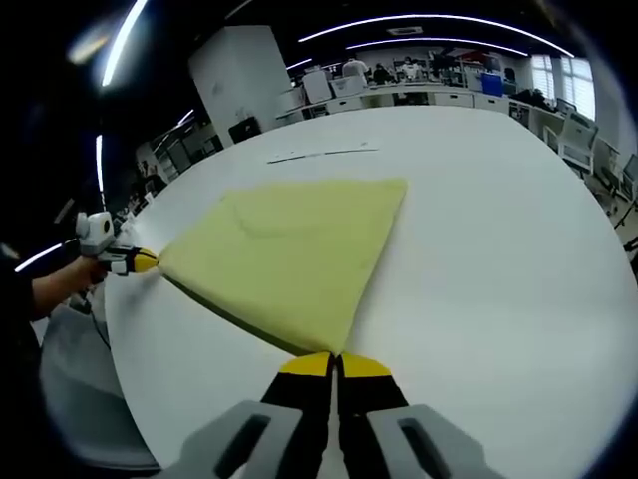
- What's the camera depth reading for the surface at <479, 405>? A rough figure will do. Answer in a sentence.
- The depth is 8 centimetres.
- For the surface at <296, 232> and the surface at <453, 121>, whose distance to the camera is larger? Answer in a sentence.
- The surface at <453, 121>, it's more distant.
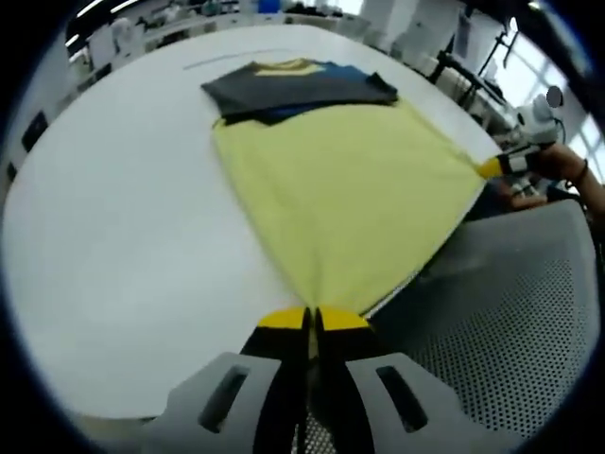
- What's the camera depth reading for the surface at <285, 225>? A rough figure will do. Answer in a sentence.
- The depth is 15 centimetres.
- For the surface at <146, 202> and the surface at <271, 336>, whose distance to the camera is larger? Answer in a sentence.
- The surface at <146, 202>, it's more distant.
